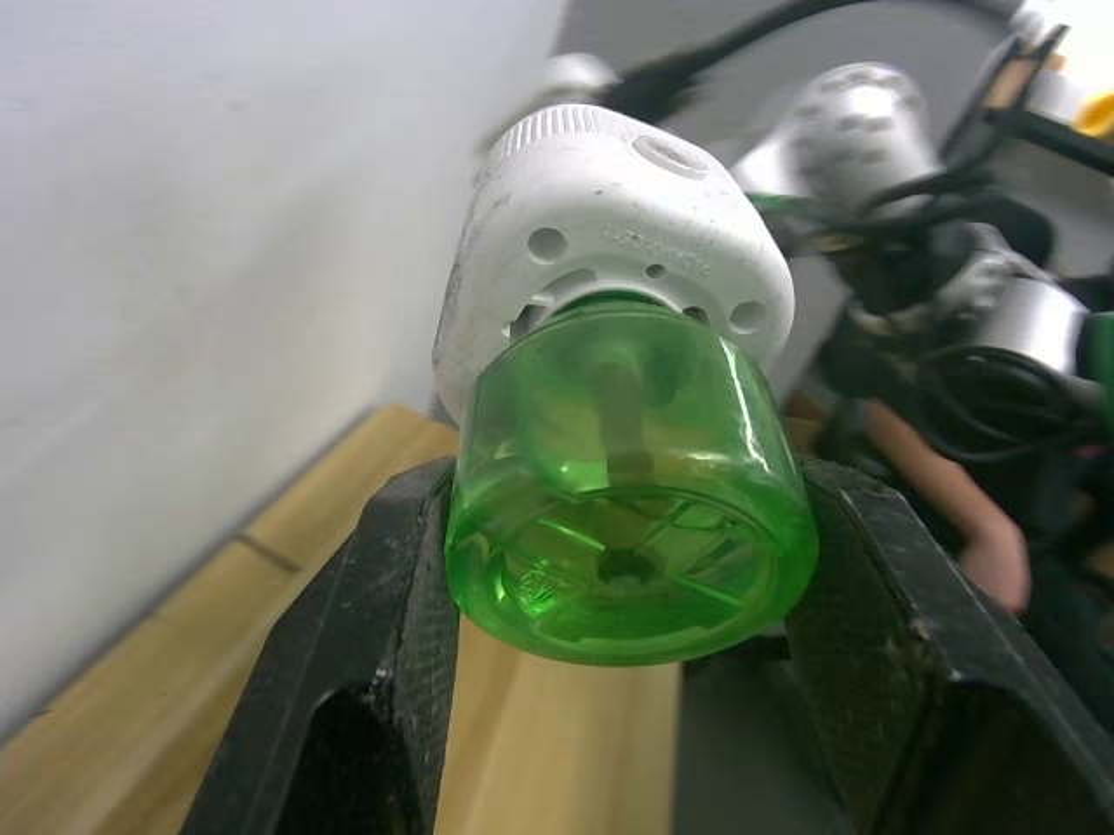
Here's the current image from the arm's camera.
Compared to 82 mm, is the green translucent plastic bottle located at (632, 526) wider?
no
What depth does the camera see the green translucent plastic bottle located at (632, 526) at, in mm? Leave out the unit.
76
